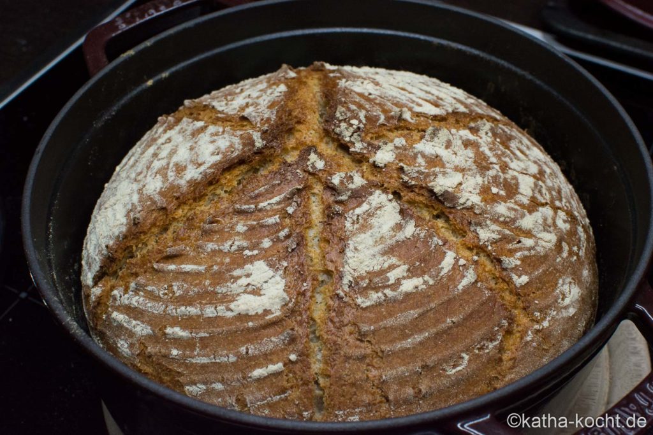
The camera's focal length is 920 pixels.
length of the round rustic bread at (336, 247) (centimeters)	23.0
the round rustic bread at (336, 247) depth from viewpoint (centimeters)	41.3
